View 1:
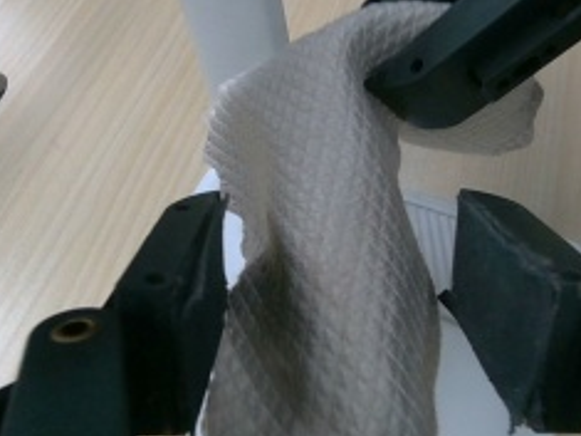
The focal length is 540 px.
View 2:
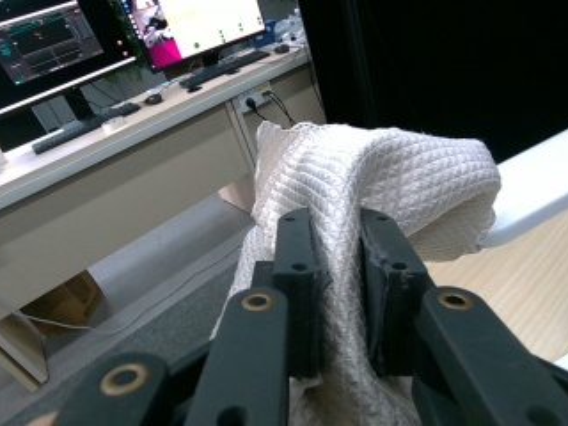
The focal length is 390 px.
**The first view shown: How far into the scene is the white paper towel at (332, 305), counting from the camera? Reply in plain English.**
From where the picture was taken, the white paper towel at (332, 305) is about 91 mm away.

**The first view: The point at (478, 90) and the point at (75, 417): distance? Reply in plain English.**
The direct distance between the point at (478, 90) and the point at (75, 417) works out to 95 mm.

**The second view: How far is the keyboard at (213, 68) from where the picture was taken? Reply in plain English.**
The camera's distance to the keyboard at (213, 68) comes out to 1864 mm.

